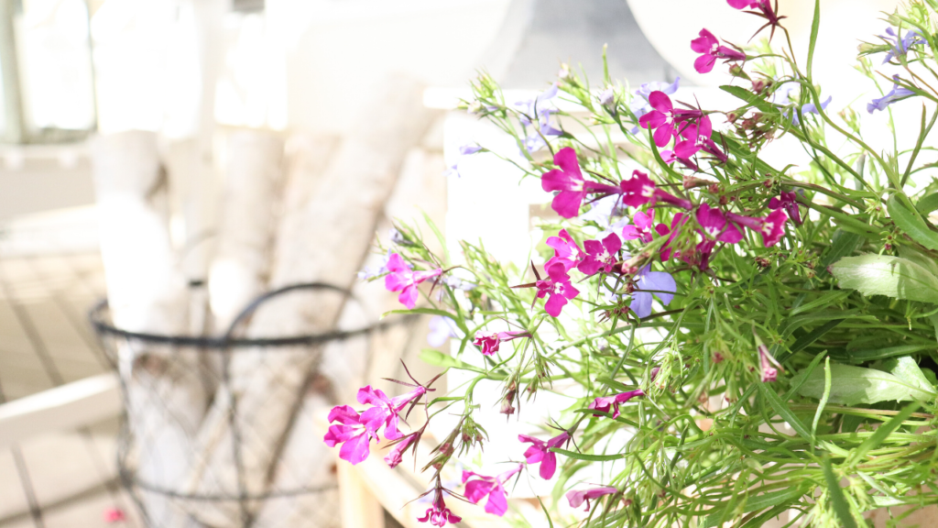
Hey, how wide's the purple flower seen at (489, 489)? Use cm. about 1.2 centimeters
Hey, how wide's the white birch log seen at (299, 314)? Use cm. about 6.9 centimeters
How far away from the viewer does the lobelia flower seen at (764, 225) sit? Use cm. about 21.5 centimeters
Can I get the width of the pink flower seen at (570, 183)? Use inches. about 0.7 inches
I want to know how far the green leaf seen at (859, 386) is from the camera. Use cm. about 26.1 centimeters
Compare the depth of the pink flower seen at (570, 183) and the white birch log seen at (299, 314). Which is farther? the white birch log
